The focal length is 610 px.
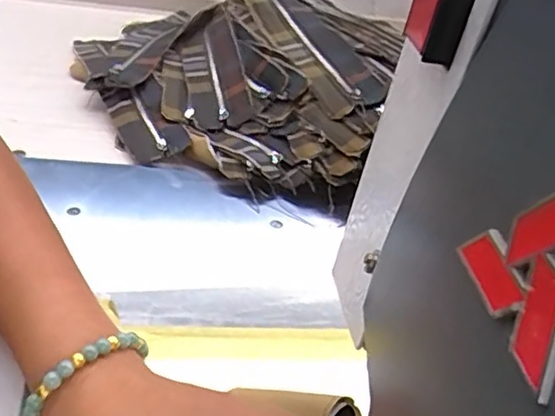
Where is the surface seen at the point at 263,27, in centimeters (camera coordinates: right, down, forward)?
(-1.4, -17.5, 60.0)

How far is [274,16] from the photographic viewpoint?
2.009ft

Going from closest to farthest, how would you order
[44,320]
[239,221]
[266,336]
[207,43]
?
[44,320], [266,336], [239,221], [207,43]

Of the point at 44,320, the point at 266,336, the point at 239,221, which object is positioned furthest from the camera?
the point at 239,221

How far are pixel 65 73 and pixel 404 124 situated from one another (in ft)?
1.671

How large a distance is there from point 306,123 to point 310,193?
6.5cm

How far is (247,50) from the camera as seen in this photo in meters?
0.594

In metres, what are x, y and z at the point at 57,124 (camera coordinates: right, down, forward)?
(-0.201, -0.077, 0.550)

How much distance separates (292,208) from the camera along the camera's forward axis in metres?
0.479

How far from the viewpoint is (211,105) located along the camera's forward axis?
55.4 cm

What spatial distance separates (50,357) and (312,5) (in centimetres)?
49.1

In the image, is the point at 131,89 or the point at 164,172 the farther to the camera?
the point at 131,89

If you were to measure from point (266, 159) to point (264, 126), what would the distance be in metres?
0.035

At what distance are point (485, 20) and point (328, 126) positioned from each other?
0.367 m

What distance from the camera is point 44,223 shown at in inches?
12.73

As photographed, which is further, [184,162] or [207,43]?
[207,43]

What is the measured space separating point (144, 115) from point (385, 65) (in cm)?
21.5

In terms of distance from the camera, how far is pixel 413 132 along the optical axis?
7.02 inches

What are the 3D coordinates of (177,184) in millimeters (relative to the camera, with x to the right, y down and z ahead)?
(-79, -19, 479)

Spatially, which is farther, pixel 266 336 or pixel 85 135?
pixel 85 135

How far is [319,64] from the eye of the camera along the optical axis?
552 mm

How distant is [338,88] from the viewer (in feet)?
1.727

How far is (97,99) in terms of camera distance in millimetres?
555
